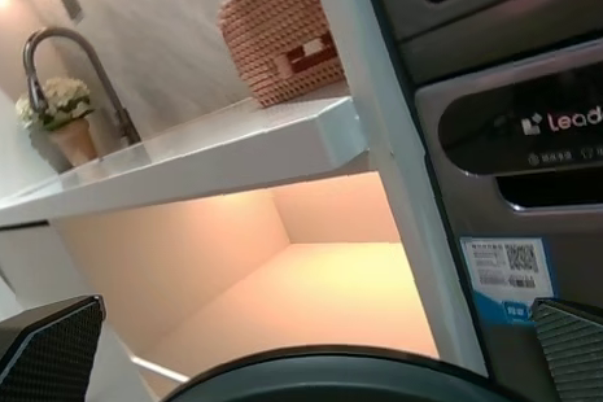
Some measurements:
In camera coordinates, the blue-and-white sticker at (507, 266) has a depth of 13 inches.
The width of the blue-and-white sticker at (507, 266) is 2 inches.
